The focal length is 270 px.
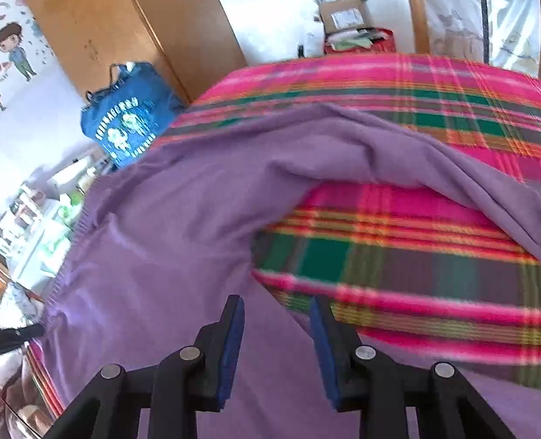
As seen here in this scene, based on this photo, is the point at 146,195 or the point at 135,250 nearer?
the point at 135,250

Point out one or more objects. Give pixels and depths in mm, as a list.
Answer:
- blue bag [128,125]: 678 mm
- cardboard box [342,15]: 872 mm

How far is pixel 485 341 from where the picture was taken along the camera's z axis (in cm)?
11.1

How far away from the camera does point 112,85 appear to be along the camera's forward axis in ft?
2.057

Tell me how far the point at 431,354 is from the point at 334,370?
99 millimetres

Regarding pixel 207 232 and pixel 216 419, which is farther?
pixel 207 232

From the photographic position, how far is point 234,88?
0.486 metres

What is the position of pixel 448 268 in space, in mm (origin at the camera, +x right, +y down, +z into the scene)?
(121, 32, 151)

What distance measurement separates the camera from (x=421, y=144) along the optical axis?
17.9cm

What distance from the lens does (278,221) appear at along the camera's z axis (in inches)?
8.96

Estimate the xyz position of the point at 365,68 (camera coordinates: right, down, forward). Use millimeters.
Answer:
(159, -259, 382)

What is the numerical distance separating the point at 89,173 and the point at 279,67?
72.2 cm

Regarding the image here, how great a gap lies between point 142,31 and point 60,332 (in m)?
1.088

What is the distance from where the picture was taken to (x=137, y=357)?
0.179m

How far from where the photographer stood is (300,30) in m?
1.112

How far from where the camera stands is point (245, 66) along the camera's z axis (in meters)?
1.387

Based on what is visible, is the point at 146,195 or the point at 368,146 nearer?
the point at 368,146
